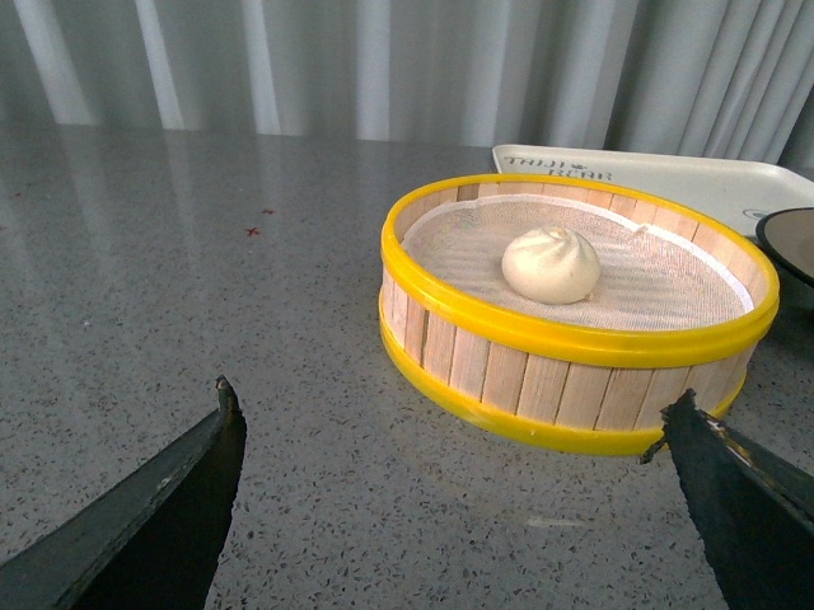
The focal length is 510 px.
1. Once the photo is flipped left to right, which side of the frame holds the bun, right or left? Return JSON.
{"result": "left"}
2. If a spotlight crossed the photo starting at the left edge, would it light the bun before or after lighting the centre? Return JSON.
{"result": "after"}
